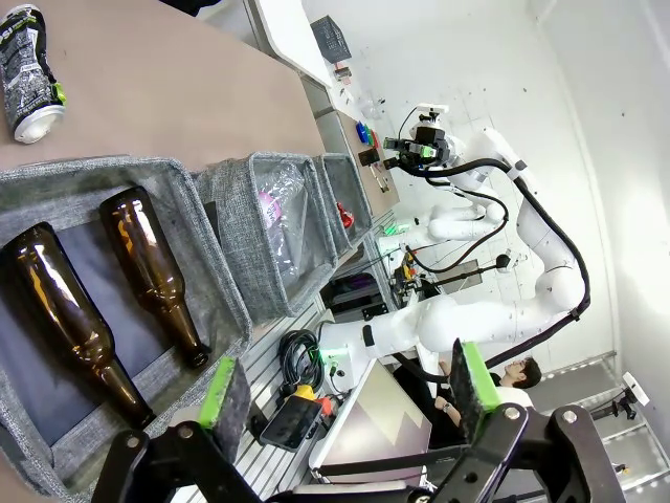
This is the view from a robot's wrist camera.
**Question:** How far off is the point at (392,258) from whoever took this picture, in feet?
**Answer:** 7.1 feet

**Question:** How far off is the dark can at pixel (30,73) from whoever took this picture, in feet?
**Answer:** 0.8 feet

**Question:** Would you say the point at (643,427) lies more than 3 feet from where the camera is? Yes or no?
**Answer:** yes

**Question:** What's the spatial distance between the point at (392,258) and the dark can at pixel (30,73), in feet?
**Answer:** 6.7 feet

**Question:** Is the point at (587,78) nearer to the point the photo was taken from than the point at (35,114)? Yes or no?
**Answer:** no

**Question:** Is the point at (508,282) nearer the camera than the point at (250,479) is? Yes or no?
**Answer:** no

**Question:** Camera distance of the point at (568,77), in feet?
**Answer:** 8.6 feet

